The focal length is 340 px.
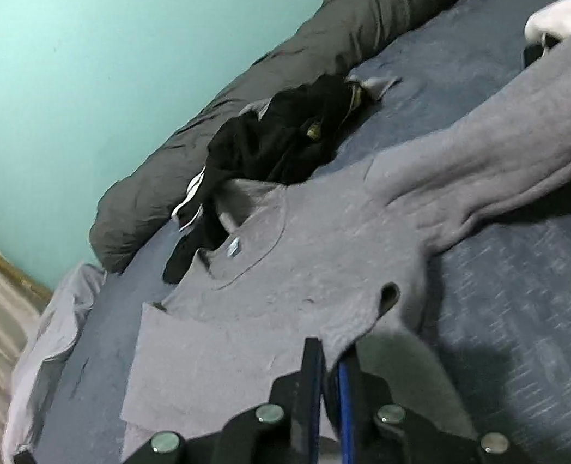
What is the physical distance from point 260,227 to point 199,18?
849mm

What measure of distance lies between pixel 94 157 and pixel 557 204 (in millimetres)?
1391

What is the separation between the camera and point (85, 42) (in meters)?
0.90

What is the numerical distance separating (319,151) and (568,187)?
1.175 ft

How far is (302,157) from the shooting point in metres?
0.49

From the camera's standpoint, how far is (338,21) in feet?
2.37

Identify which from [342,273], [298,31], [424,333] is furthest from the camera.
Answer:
[298,31]

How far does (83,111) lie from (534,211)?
136.2 cm

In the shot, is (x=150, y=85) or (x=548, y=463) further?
(x=150, y=85)

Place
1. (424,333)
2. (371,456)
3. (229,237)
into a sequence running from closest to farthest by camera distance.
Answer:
(371,456) < (424,333) < (229,237)

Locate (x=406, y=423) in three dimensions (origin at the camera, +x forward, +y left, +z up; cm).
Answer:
(6.7, -2.8, -4.6)

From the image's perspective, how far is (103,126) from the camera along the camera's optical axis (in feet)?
3.57

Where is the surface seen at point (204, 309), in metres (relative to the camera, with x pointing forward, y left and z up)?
(0.418, 0.106, -0.098)

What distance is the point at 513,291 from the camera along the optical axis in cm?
16.4

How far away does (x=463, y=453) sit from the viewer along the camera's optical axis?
0.06 m

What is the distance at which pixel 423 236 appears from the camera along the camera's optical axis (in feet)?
0.76

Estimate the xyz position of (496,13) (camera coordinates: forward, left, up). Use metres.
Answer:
(0.437, -0.375, 0.431)

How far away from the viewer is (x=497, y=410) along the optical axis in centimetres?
12.4

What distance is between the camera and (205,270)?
494 mm

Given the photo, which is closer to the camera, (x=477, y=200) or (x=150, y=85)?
(x=477, y=200)

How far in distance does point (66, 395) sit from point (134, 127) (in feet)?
3.02

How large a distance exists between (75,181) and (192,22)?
2.569 feet

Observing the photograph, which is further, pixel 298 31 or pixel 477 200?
pixel 298 31
